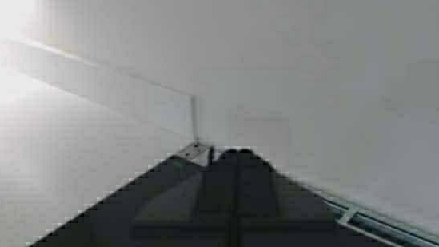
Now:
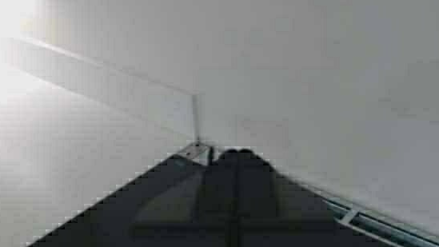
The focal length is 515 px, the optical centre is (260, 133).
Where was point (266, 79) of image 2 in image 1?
[266, 79]
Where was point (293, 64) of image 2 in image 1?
[293, 64]
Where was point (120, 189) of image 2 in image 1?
[120, 189]
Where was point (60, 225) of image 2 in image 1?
[60, 225]
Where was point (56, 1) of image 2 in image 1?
[56, 1]
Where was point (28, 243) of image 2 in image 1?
[28, 243]
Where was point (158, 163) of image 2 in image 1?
[158, 163]
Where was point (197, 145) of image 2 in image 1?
[195, 146]
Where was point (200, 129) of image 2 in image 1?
[199, 129]
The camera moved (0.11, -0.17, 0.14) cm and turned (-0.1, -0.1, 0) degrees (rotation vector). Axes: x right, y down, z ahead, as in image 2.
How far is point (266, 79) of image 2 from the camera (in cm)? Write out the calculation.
Match in image 1: (266, 79)
Lens distortion: small
Without the rotation = (266, 79) rotated by (0.1, 0.1, 0) degrees = (267, 78)
Parallax in x = 267 − 266 = 1 px, too small to triangulate
Depth ≈ 89.3 cm
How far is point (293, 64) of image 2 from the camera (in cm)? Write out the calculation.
Match in image 1: (293, 64)
Lens distortion: small
Without the rotation = (293, 64) rotated by (0.1, 0.1, 0) degrees = (294, 63)
Parallax in x = 294 − 293 = 1 px, too small to triangulate
Depth ≈ 84.7 cm
